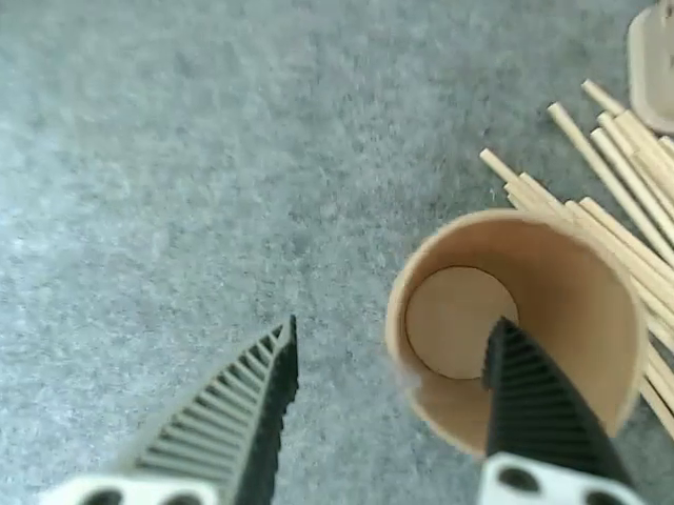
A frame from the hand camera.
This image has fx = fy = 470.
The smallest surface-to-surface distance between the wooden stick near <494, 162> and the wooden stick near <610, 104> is 0.061 m.
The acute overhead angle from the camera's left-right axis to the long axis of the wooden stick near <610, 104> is 44 degrees.
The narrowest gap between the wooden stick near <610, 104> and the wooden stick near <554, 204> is 0.056 m.
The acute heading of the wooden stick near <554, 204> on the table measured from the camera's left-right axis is 50 degrees.
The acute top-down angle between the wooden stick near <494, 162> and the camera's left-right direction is 49 degrees.
